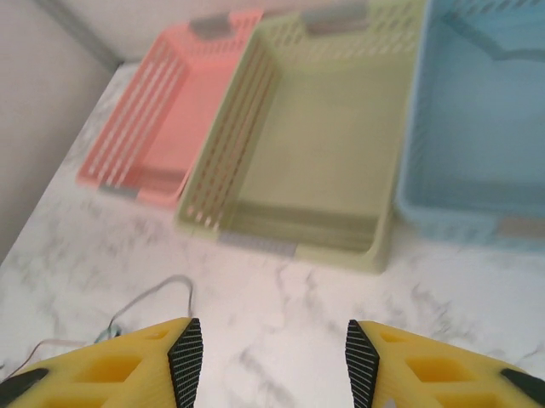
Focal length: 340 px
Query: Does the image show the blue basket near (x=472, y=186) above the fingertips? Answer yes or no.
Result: Yes.
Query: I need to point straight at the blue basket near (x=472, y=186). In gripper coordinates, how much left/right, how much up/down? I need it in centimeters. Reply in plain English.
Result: The sideways and vertical offset from the gripper's axis to the blue basket near (x=472, y=186) is 18.3 centimeters right and 4.6 centimeters down.
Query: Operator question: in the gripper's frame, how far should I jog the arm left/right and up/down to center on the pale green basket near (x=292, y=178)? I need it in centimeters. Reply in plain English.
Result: The in-plane displacement from the gripper axis to the pale green basket near (x=292, y=178) amounts to 2.1 centimeters right and 7.3 centimeters down.
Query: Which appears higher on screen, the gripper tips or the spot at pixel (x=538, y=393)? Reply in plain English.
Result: In the image, the gripper tips appear higher than the spot at pixel (x=538, y=393).
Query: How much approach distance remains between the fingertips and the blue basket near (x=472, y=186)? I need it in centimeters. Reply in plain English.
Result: The approach-axis offset between the TCP and the blue basket near (x=472, y=186) is 22.0 centimeters.
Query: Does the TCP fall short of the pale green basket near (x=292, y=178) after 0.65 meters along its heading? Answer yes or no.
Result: no
